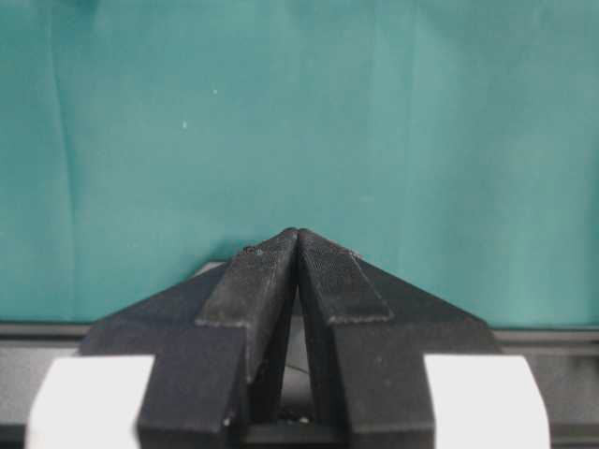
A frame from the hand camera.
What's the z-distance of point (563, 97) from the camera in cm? 40.8 cm.
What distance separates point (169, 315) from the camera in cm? 6.2 cm.
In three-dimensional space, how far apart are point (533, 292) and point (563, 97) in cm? 13.6 cm.
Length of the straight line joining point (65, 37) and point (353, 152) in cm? 20.4 cm.
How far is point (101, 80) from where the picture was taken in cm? 39.1 cm.
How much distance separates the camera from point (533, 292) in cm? 40.6 cm.
